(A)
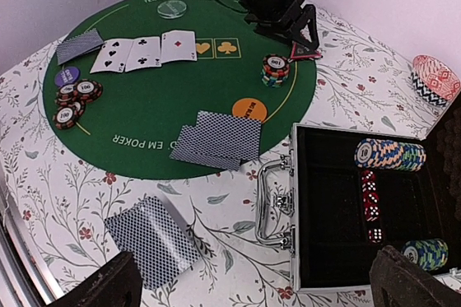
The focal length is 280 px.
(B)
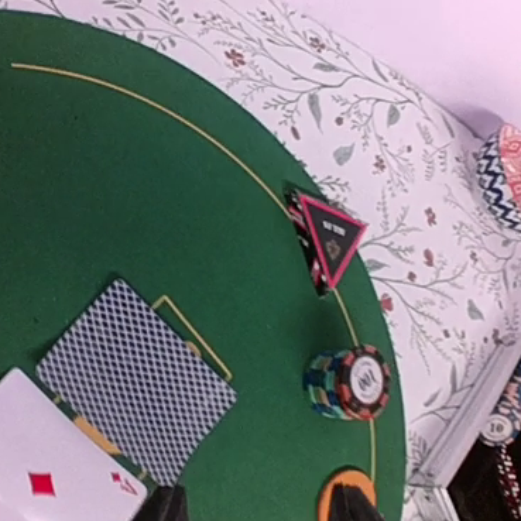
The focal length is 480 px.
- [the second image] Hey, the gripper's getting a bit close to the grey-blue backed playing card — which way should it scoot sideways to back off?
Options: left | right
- right
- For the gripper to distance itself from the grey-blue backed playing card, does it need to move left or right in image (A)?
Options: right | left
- right
